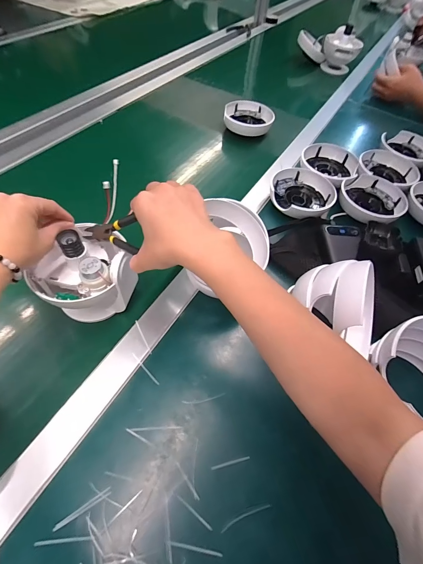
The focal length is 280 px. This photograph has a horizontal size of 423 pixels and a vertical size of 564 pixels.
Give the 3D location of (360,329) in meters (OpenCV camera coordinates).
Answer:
(0.186, 0.059, 0.351)

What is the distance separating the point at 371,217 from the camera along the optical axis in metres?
0.479

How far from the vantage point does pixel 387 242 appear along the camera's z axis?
46.7cm

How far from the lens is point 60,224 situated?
1.043ft

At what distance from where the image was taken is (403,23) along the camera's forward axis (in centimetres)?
137.3

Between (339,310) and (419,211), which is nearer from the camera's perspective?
(339,310)

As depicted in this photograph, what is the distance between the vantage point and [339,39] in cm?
91.3

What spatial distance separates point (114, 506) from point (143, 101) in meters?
0.816

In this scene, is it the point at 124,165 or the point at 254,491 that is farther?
the point at 124,165

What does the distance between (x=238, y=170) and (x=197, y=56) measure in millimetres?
612

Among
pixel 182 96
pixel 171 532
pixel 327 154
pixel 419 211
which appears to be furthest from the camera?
pixel 182 96

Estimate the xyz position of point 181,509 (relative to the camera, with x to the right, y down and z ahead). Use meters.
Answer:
(-0.028, 0.217, 0.269)

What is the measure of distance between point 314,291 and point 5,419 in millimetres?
359

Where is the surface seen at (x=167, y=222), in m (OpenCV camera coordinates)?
(-0.038, -0.052, 0.242)

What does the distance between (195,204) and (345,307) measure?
17.4 cm

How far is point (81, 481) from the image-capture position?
0.902 feet

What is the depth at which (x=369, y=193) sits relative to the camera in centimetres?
54.6

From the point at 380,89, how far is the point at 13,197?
97.8 centimetres

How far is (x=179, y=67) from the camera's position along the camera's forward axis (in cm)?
88.2

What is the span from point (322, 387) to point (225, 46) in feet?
3.971

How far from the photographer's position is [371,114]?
861mm

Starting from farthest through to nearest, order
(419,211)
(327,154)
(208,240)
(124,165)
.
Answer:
(124,165)
(327,154)
(419,211)
(208,240)
